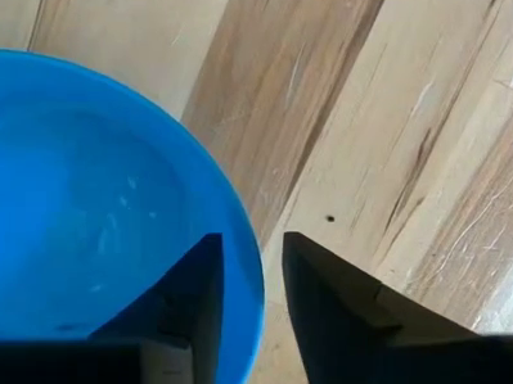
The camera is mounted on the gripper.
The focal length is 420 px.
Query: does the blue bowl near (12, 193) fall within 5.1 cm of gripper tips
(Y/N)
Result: N
